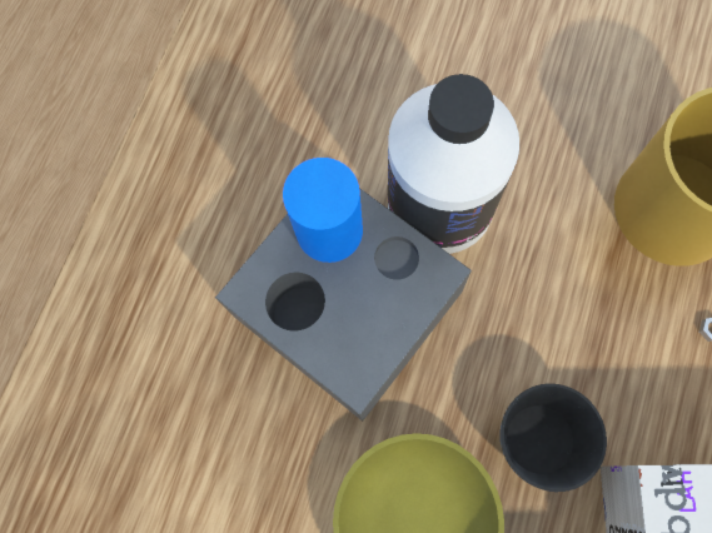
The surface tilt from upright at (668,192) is 0 deg.
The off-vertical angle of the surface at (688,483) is 90 deg.
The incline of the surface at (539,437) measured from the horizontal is 0 deg.
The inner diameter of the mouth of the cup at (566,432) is 5.2 centimeters.
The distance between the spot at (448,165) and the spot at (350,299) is 9.4 centimeters.
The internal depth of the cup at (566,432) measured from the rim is 3.7 centimeters.
